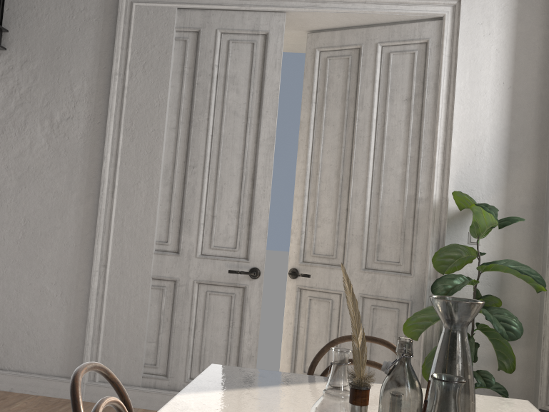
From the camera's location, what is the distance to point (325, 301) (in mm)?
4563

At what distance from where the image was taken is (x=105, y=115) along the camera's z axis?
451cm

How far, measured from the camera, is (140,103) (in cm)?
449

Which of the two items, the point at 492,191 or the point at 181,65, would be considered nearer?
the point at 492,191

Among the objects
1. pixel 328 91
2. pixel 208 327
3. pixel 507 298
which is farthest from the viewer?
pixel 328 91

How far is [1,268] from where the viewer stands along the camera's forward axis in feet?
14.9

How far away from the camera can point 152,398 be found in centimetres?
433

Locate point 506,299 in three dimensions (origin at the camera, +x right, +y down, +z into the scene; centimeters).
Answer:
(150, 60, 411)

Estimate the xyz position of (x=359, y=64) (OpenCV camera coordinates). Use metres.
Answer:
(0.61, -1.02, 4.57)

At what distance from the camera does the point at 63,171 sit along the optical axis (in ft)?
14.9

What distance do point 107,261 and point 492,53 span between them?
2.98 m

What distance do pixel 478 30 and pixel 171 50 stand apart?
2110 mm

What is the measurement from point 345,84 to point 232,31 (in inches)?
35.6

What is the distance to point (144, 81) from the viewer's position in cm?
449

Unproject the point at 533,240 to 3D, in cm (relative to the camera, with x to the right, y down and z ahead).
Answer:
(167, 22, 411)

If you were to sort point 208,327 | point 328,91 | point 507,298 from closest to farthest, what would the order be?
1. point 507,298
2. point 208,327
3. point 328,91

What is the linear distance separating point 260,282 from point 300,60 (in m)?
40.9

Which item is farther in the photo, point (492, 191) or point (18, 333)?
point (18, 333)

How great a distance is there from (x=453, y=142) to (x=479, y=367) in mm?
1468

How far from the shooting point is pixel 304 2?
4.37 meters

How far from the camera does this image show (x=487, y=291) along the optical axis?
4.13 metres

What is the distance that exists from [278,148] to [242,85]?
4144cm
